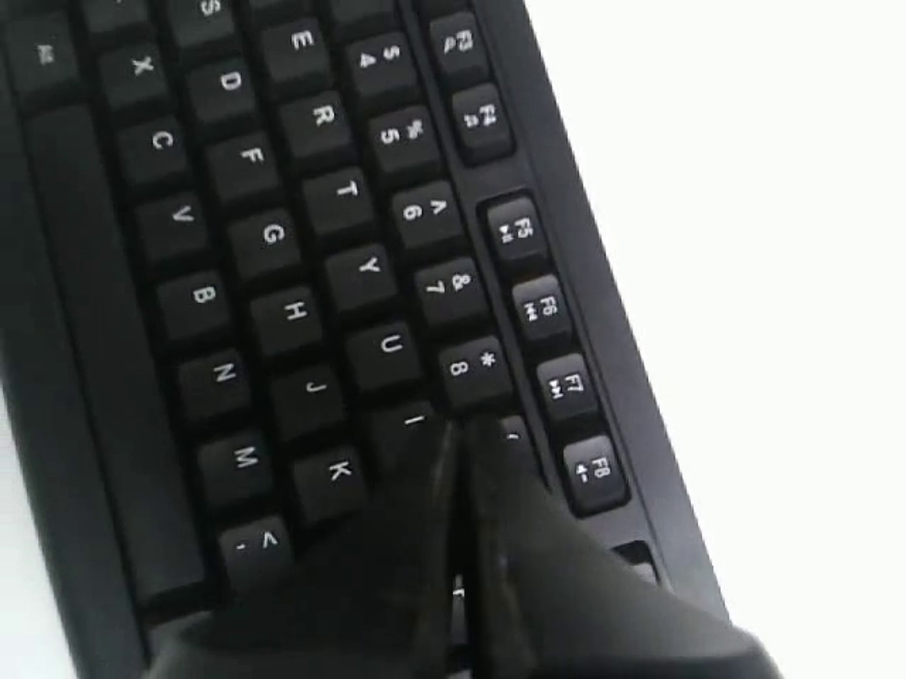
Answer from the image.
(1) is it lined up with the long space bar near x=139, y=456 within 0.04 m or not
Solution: No
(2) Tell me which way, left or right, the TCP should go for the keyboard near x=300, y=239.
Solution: Left
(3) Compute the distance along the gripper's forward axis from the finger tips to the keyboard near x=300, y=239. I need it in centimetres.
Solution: 5.9 cm
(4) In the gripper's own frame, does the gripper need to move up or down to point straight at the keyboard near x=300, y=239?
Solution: Up
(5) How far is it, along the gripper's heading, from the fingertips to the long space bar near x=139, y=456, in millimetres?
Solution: 36 mm
